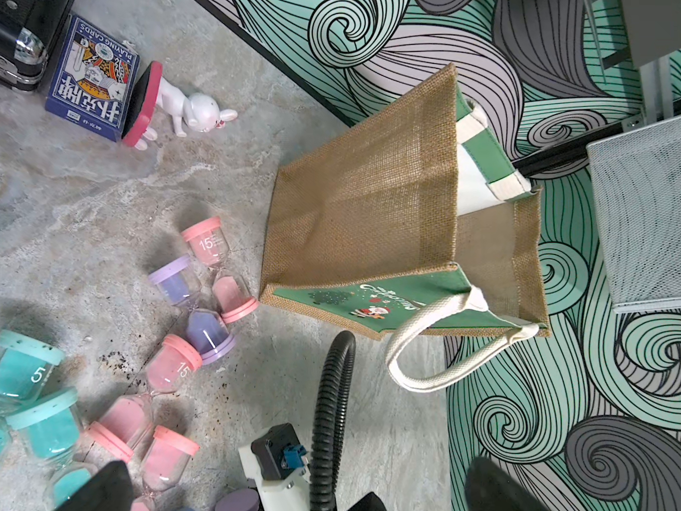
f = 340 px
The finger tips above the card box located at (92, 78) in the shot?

No.

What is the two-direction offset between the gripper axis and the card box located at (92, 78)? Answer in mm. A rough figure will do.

It's 187 millimeters left and 104 millimeters up.

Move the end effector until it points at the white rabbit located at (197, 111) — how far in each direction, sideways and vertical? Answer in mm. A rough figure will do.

Shift 105 millimeters left and 76 millimeters up.

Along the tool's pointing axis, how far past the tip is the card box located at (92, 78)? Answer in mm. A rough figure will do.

290 millimeters or so.

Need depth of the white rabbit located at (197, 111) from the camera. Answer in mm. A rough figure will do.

I'd estimate 358 millimeters.

